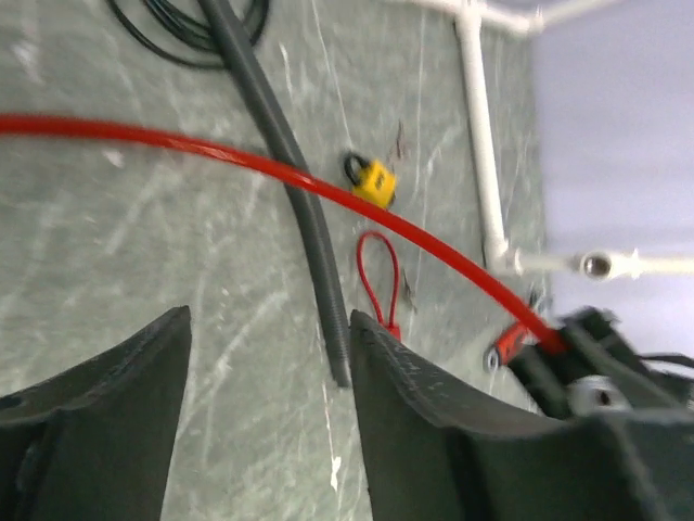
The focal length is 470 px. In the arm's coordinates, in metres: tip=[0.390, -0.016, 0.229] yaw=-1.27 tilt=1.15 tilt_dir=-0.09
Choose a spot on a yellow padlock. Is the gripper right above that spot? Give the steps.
Yellow padlock: pixel (372, 179)
Going straight down, the gripper lands at: (73, 316)
Error right in the image ~ 0.275 m
Error up in the image ~ 0.145 m
Image right, in the arm's axes = (cos(yaw), sin(yaw)) = (cos(-1.27), sin(-1.27)) = (0.296, -0.955)
Image up, in the arm's axes = (-sin(yaw), cos(yaw)) = (0.955, 0.296)
Move = error right * image right + error up * image up = 0.275 * (0.296, -0.955) + 0.145 * (0.955, 0.296) = (0.220, -0.220) m
New position = tip + move = (0.390, -0.016) + (0.220, -0.220) = (0.610, -0.236) m
Distance to move = sqrt(0.220**2 + (-0.220)**2) = 0.311 m
Lined up (within 0.02 m)? 0.311 >= 0.02, so no
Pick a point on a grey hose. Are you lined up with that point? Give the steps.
Grey hose: pixel (231, 37)
Going straight down, the gripper lands at: (73, 316)
Error right in the image ~ 0.096 m
Error up in the image ~ 0.226 m
Image right, in the arm's axes = (cos(yaw), sin(yaw)) = (cos(-1.27), sin(-1.27)) = (0.296, -0.955)
Image up, in the arm's axes = (-sin(yaw), cos(yaw)) = (0.955, 0.296)
Move = error right * image right + error up * image up = 0.096 * (0.296, -0.955) + 0.226 * (0.955, 0.296) = (0.244, -0.025) m
New position = tip + move = (0.390, -0.016) + (0.244, -0.025) = (0.634, -0.041) m
Distance to move = sqrt(0.244**2 + (-0.025)**2) = 0.245 m
Lined up (within 0.02 m)? 0.245 >= 0.02, so no
